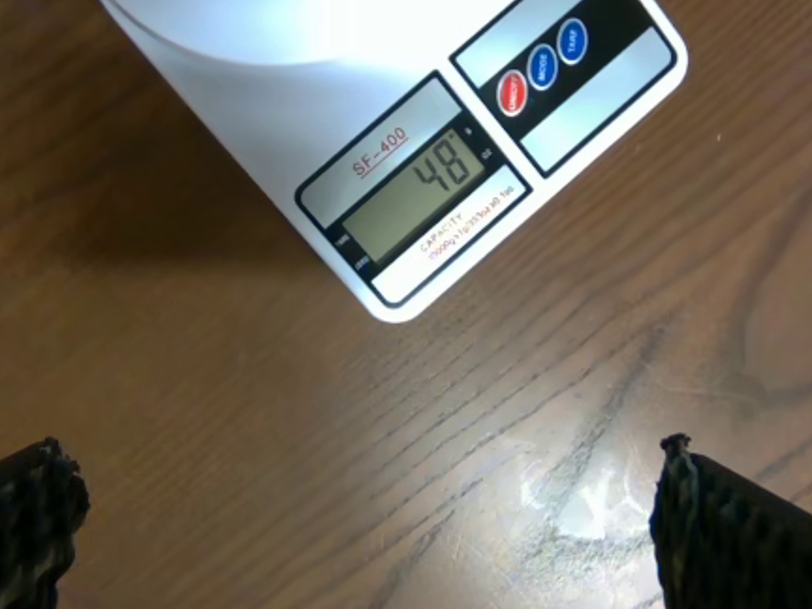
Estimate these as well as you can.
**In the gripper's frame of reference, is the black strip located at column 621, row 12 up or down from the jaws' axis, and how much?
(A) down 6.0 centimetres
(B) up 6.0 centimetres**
B

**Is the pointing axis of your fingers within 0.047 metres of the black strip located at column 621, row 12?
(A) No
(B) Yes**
A

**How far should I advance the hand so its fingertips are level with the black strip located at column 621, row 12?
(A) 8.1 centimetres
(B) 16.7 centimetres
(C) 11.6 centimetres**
B

